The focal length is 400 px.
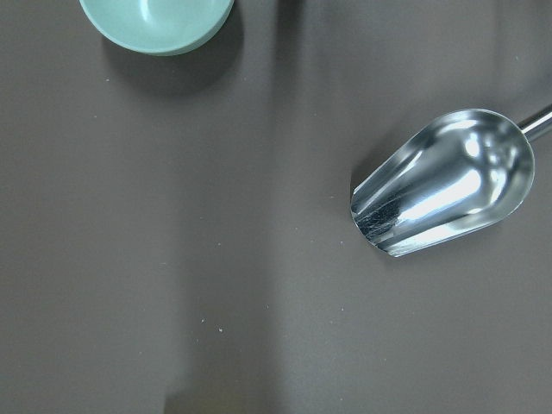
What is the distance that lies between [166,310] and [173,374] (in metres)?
0.063

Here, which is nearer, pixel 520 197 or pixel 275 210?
pixel 520 197

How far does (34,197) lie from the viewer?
38.8 cm

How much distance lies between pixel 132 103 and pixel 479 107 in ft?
1.049

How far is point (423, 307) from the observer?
36.8 centimetres

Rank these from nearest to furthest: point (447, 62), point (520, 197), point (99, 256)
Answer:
point (520, 197), point (447, 62), point (99, 256)

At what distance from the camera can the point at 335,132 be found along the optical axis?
0.366m

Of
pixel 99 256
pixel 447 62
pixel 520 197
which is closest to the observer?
pixel 520 197

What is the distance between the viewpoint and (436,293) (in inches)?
14.41

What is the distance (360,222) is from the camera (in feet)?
1.187

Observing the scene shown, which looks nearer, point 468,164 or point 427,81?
point 468,164

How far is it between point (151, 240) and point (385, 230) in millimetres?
220

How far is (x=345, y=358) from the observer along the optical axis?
37.5 centimetres

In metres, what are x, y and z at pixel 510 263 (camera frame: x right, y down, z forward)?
(0.211, 0.052, 0.360)

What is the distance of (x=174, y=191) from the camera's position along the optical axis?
38.0 centimetres

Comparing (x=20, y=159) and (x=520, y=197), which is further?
(x=20, y=159)

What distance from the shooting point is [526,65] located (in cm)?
35.1

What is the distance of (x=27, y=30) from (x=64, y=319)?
284 mm

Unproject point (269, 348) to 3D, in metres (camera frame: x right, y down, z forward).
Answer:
(-0.007, 0.136, 0.380)

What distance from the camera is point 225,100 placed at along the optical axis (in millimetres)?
372

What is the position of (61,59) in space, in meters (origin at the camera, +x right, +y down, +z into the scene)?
(-0.207, -0.141, 0.382)

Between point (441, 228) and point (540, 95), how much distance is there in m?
0.150

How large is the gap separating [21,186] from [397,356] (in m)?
0.396
